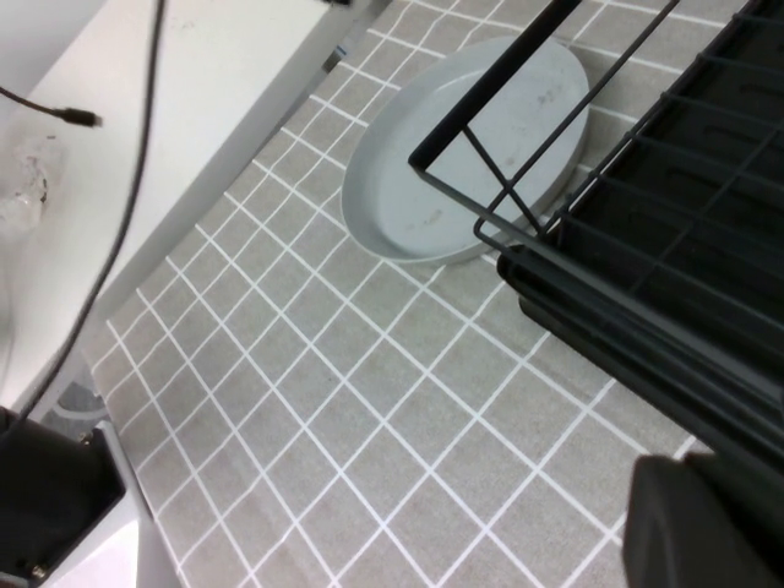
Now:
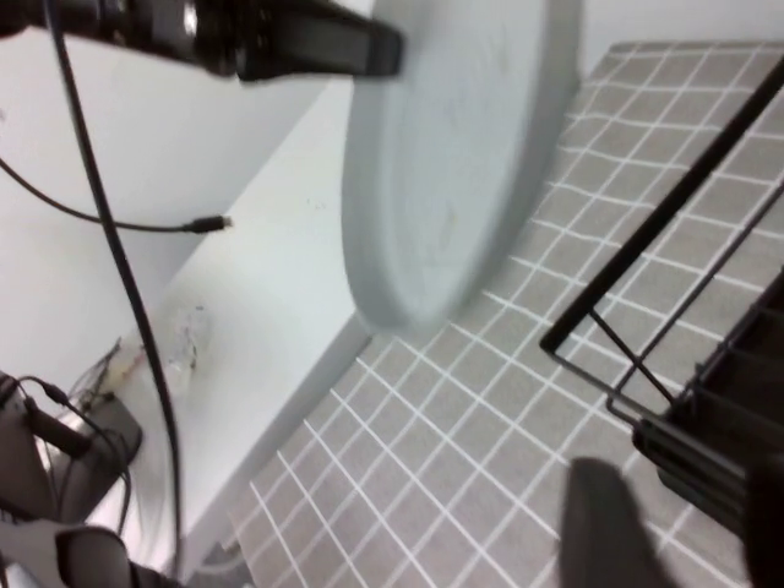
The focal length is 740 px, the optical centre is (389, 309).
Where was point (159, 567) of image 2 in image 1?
[10, 404]
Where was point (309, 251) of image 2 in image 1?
[174, 75]
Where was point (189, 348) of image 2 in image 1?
[38, 180]
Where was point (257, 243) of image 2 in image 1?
[117, 65]
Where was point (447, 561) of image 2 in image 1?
[310, 392]
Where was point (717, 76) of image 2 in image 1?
out of view
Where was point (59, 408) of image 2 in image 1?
out of view
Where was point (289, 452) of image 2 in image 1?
[150, 290]
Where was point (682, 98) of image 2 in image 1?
out of view
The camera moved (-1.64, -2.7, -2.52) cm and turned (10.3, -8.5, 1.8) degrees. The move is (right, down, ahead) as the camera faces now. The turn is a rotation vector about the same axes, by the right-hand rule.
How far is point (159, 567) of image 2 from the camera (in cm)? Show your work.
Match in image 1: (10, 404)
Lens distortion: small
With the camera's turn undone = (10, 404) rotated by (-10.3, 8.5, -1.8) degrees = (133, 544)
Parallax in x = 133 - 159 = -26 px
Pixels from centre = 133 - 389 = -256 px
Depth = (focal length × move right - pixels from centre × move ahead) / parallax = (740 × (-1.64) - (-256) × (-2.52)) / (-26) = (-1213.6 - 645.12) / (-26) = -1858.72 / (-26) = 71.5 cm
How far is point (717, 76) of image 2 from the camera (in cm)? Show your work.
Match in image 1: out of view, so can't triangulate
Depth by eye ≈ 61.9 cm
